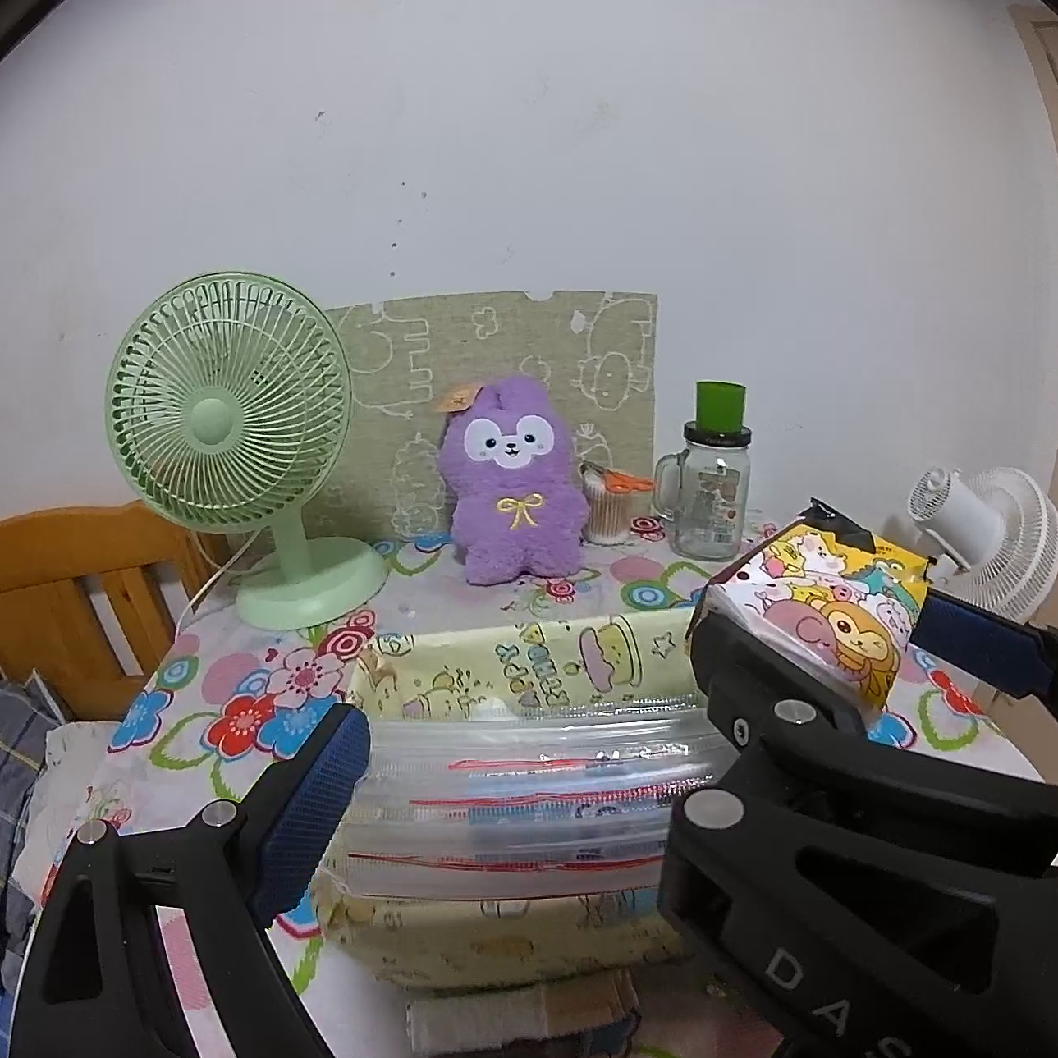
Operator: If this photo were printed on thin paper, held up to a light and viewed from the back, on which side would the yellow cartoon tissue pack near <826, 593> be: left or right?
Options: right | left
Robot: left
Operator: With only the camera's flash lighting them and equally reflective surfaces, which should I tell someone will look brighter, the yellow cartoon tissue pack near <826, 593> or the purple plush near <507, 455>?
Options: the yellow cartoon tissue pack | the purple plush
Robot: the yellow cartoon tissue pack
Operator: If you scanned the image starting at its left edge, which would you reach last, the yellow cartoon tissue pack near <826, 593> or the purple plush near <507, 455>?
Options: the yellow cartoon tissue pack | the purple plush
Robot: the yellow cartoon tissue pack
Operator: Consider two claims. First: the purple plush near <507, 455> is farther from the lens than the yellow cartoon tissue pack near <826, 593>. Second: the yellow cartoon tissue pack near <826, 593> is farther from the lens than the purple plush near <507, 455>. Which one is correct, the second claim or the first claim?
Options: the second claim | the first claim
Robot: the first claim
